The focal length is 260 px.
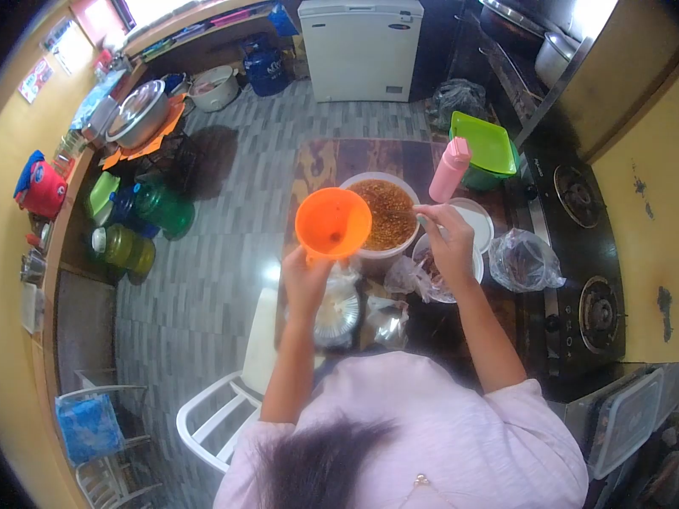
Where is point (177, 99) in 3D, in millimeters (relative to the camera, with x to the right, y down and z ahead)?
(-951, -896, 1093)

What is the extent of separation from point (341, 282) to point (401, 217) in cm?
22.9

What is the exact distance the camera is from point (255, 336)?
3.022ft

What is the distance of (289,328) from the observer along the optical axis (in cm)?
33.1

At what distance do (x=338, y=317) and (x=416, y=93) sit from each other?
67.59 inches

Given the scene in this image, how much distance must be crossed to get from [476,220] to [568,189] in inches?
14.72

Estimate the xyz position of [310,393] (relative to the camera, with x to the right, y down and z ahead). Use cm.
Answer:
(-4.7, 20.7, 34.9)

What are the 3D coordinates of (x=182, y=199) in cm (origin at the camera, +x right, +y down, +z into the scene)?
(-103.6, -36.4, 146.4)

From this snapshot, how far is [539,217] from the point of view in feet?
1.957

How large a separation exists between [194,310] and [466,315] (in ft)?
4.843

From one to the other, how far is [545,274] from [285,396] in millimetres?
615

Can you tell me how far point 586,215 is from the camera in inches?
21.67

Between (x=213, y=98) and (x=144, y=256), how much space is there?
1.325m

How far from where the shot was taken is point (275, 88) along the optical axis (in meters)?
1.748

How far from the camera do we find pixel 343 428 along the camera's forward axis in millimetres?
212

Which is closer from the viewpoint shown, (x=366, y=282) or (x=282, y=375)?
(x=282, y=375)

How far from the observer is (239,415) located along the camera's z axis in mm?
701

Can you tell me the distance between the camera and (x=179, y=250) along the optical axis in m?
1.471

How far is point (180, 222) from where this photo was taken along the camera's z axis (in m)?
1.456
